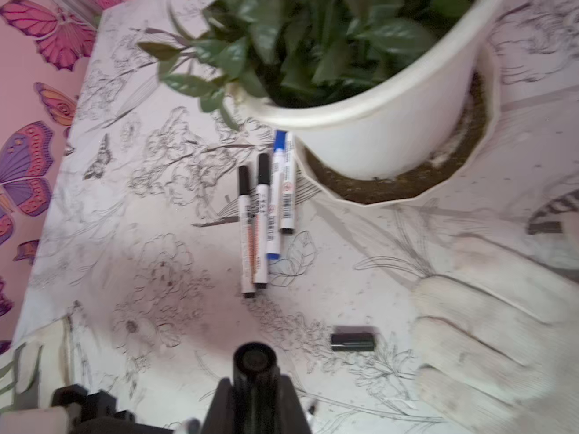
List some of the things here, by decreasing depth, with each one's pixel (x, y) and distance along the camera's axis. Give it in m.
white marker: [248, 287], 0.304 m
white marker: [288, 187], 0.299 m
white marker: [273, 238], 0.297 m
white marker: [260, 278], 0.297 m
white plant saucer: [487, 67], 0.225 m

